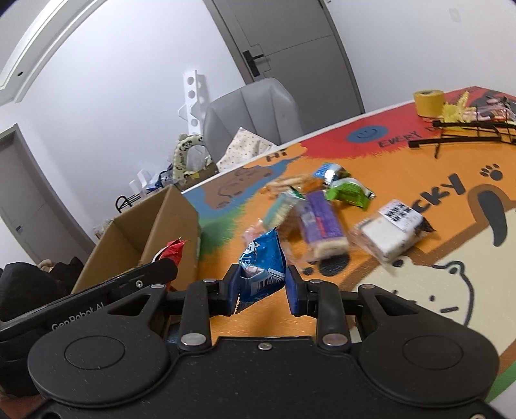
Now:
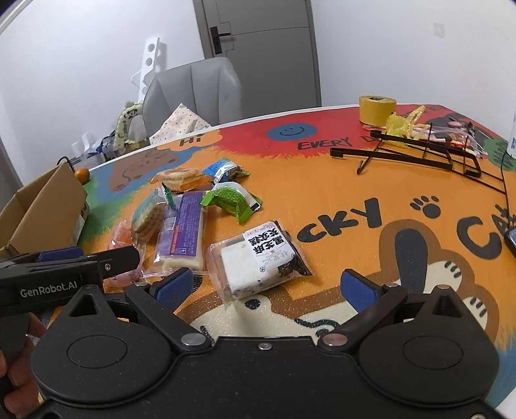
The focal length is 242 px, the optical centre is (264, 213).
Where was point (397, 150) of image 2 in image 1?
[456, 133]
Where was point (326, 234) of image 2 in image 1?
[431, 204]
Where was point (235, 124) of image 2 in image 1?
[312, 135]
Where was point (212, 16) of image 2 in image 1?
[241, 41]
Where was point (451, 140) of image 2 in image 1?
[494, 116]
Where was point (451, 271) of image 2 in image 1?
out of view
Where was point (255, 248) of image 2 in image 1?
[393, 219]
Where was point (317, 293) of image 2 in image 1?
[440, 245]
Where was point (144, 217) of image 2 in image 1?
[283, 216]
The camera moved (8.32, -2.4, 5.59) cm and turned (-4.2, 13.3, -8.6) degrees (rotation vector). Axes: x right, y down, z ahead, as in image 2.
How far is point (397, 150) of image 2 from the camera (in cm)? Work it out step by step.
Match in image 1: (456, 133)
Lens distortion: too large to triangulate
Depth ~ 33.9 cm
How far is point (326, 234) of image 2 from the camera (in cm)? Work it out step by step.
Match in image 1: (431, 204)
Lens distortion: too large to triangulate
Depth ~ 23.2 cm
